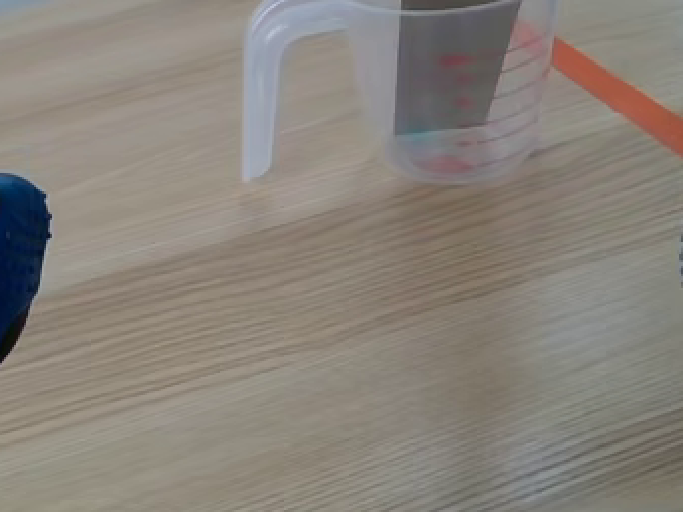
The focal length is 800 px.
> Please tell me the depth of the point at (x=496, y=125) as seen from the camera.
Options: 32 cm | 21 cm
32 cm
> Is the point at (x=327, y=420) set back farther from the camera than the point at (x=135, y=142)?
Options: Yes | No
No
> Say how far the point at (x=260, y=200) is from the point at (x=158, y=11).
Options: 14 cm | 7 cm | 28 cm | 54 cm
28 cm
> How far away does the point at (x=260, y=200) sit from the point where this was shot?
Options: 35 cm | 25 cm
35 cm
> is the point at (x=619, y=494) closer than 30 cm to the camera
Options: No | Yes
Yes
